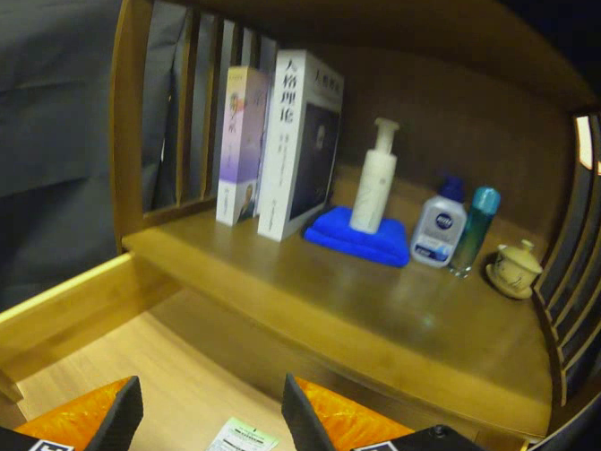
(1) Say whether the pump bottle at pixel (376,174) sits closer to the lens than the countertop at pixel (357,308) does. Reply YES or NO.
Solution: NO
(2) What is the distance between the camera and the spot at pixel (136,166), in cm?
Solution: 28.9 cm
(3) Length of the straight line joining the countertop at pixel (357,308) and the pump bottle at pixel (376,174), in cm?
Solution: 21.5 cm
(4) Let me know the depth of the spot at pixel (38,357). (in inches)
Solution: 7.1 in
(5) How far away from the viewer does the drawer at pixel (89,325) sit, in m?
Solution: 0.242 m
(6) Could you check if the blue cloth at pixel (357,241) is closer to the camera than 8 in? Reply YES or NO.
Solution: NO
